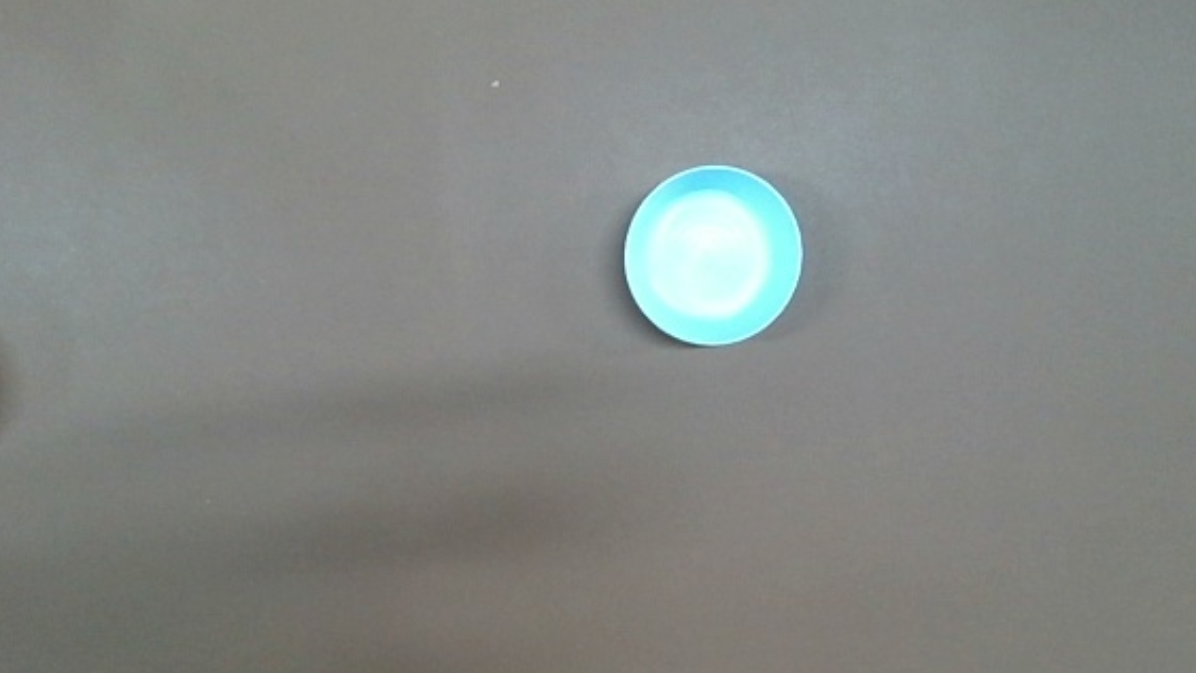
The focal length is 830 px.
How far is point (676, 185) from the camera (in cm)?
56.9
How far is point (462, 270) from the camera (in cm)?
60.1
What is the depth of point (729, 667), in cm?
64.8
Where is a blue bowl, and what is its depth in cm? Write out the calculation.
Location: (714, 255)
Endpoints: (713, 166), (713, 347)
Apparent span = 347 - 166 = 181 px
Actual span: about 12.4 cm
Depth = focal length * actual span / apparent span = 830 * 12.4 / 181 = 56.9 cm
